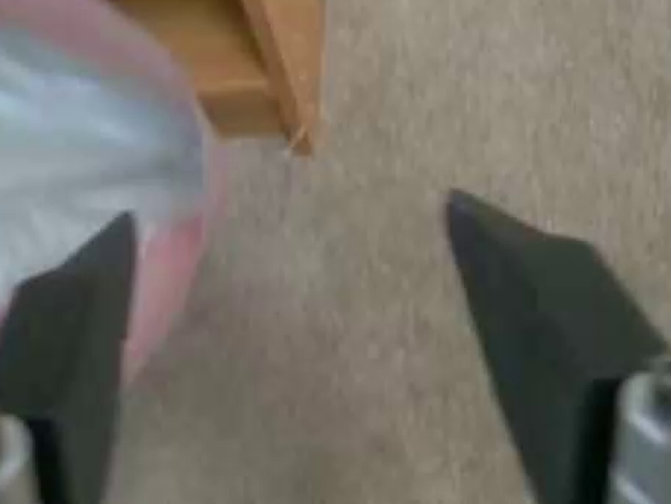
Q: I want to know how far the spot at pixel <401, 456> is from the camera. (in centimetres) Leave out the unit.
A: 45.8
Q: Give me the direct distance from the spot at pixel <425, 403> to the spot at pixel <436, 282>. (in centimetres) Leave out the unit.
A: 6.1
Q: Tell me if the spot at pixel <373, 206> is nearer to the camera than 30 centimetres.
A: no
